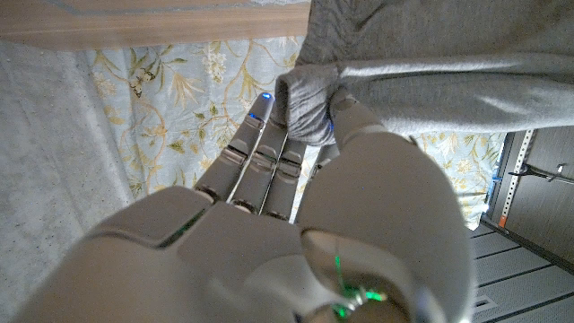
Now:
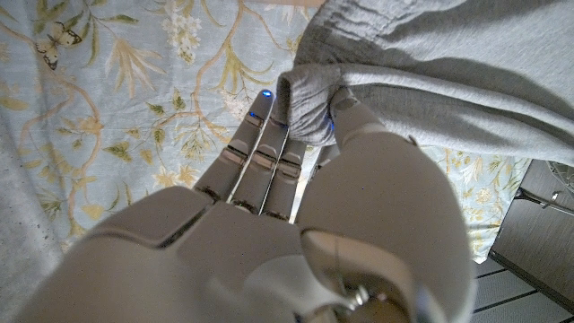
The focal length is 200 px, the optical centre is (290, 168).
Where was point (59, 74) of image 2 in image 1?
[142, 99]
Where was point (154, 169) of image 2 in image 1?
[199, 157]
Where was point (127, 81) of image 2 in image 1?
[181, 99]
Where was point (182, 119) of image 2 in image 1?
[216, 121]
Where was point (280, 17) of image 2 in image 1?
[277, 45]
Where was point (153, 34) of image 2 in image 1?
[197, 67]
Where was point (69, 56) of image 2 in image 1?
[148, 88]
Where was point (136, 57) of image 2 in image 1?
[186, 83]
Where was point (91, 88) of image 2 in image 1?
[160, 106]
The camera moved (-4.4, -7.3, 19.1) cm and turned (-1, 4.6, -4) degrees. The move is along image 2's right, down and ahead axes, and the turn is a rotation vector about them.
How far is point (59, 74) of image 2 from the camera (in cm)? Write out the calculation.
In image 1: (142, 99)
Lens distortion: small, but non-square pixels can throw off triangulation
Depth ≈ 39.1 cm
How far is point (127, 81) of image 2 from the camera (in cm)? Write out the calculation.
In image 1: (181, 99)
Lens distortion: small, but non-square pixels can throw off triangulation
Depth ≈ 41.7 cm
